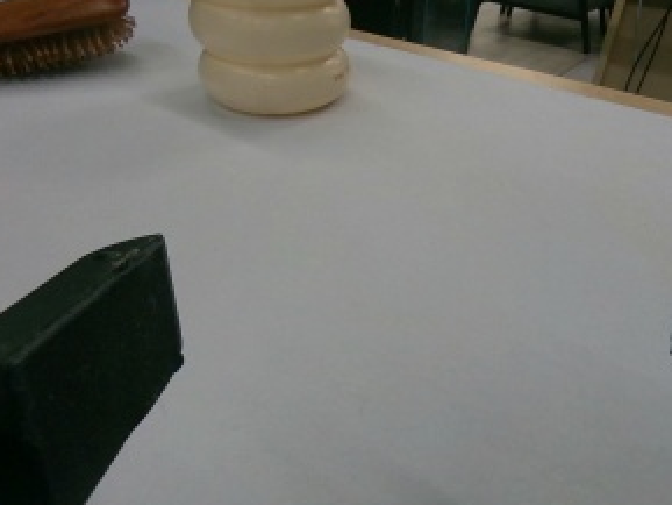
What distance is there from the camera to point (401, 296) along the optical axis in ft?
0.65

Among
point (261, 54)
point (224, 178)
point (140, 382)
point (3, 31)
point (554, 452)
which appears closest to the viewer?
point (140, 382)

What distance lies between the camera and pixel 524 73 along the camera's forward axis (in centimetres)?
48.2

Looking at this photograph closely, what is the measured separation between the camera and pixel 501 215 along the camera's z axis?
0.800ft

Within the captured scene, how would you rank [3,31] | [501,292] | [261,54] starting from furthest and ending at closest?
1. [3,31]
2. [261,54]
3. [501,292]

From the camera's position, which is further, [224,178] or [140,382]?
[224,178]

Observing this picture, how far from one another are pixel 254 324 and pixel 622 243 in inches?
6.66

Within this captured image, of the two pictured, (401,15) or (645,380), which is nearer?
(645,380)

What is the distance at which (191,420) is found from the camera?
0.513 feet

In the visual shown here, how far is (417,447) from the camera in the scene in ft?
0.48

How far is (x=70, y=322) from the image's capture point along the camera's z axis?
67 mm

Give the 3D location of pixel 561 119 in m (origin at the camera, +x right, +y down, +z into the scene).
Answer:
(0.158, -0.093, 0.340)

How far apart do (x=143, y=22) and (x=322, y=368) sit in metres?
0.49

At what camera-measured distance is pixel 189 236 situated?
0.23 metres

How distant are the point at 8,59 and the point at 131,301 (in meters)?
0.39

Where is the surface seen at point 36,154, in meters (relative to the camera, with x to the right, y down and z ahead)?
(-0.163, -0.053, 0.296)

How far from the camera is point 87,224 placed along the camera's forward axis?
0.792ft

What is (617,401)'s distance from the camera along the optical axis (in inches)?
6.07

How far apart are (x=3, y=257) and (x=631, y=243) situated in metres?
0.27

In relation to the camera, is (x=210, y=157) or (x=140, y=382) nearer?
(x=140, y=382)

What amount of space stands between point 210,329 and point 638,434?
0.15 meters

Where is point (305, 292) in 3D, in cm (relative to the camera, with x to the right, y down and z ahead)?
(-1.1, 1.6, 20.1)

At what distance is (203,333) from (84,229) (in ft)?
0.30
